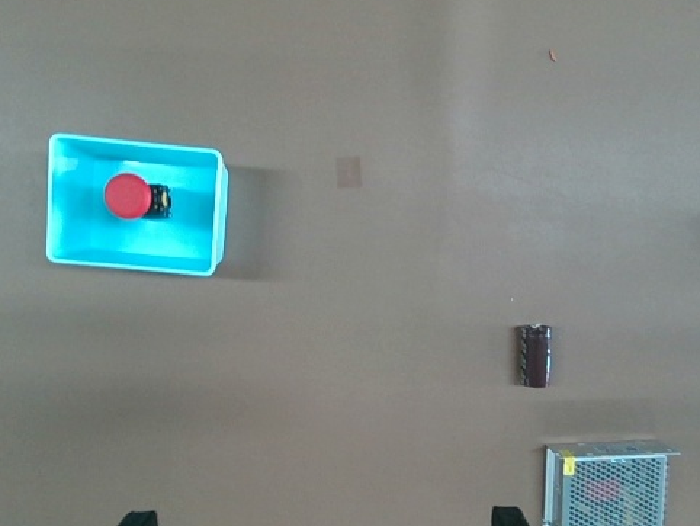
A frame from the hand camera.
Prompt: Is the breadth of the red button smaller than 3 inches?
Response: yes

